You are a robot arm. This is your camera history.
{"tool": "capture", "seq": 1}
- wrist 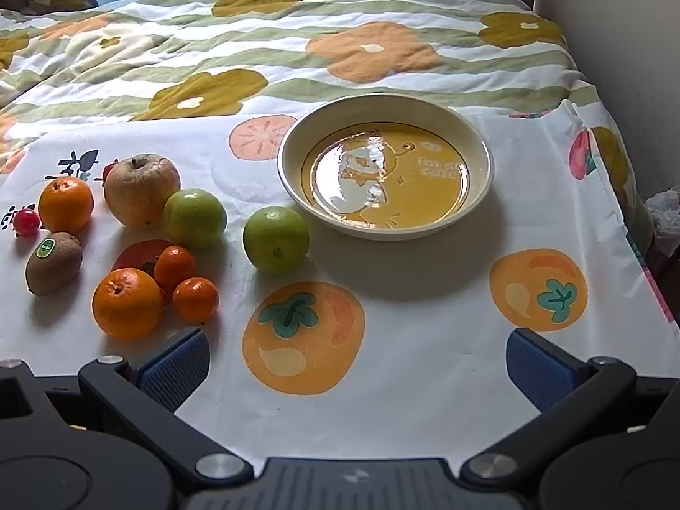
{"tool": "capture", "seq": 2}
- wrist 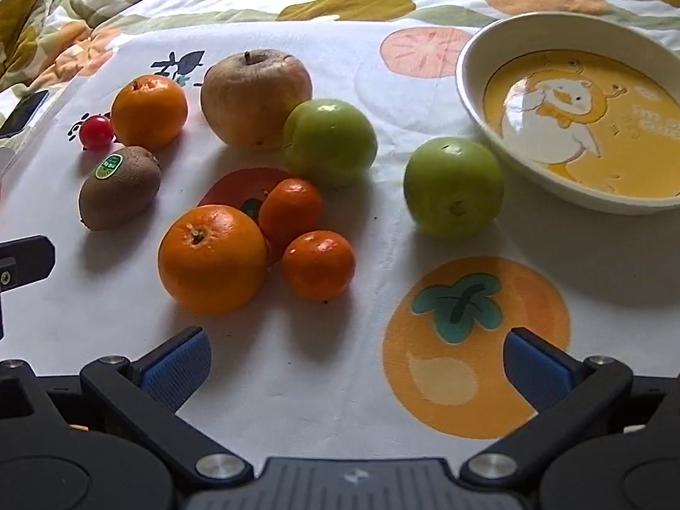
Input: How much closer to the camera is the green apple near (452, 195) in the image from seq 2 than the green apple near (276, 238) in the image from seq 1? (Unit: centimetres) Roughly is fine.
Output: 13
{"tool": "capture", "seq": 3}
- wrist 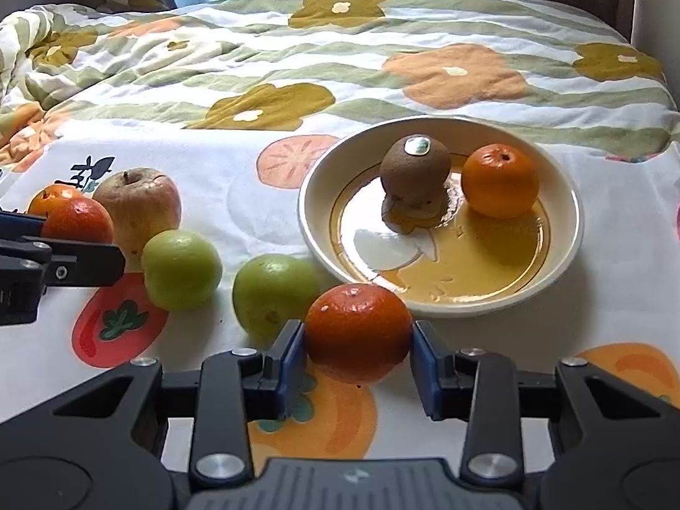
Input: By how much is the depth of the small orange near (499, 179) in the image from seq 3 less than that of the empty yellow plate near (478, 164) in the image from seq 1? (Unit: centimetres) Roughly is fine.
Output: 12
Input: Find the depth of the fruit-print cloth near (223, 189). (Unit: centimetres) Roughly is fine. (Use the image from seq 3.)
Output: 39
